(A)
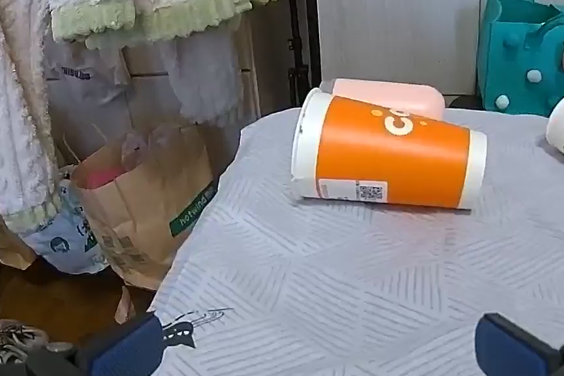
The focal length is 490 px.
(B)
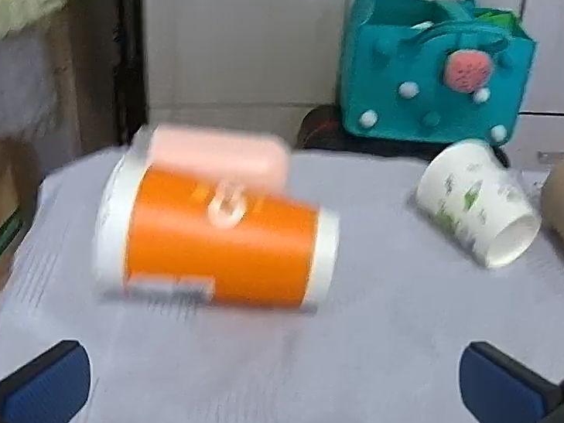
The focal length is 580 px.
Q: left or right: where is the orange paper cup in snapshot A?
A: right
